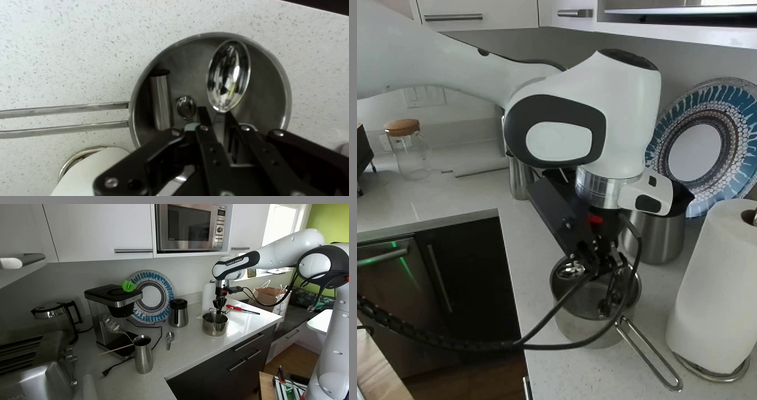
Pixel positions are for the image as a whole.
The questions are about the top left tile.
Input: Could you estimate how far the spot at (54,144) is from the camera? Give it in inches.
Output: about 12.2 in
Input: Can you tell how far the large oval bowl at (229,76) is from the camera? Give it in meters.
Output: about 0.170 m
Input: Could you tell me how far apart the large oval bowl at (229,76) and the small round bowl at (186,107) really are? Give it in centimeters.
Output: about 14.2 cm
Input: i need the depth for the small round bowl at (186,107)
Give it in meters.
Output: about 0.305 m
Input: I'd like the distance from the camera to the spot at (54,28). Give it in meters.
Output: about 0.260 m
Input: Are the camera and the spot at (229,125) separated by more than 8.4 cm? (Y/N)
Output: Y
